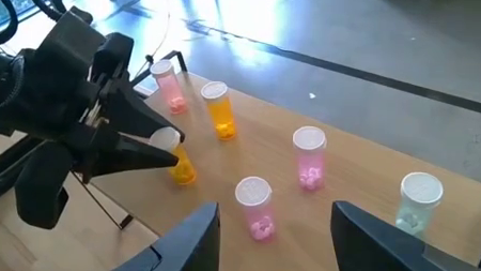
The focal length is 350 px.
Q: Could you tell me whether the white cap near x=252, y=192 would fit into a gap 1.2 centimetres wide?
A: nope
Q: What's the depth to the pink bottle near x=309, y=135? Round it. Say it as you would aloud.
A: twenty-nine centimetres
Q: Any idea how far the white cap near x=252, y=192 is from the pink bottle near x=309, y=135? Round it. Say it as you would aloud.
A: seven centimetres
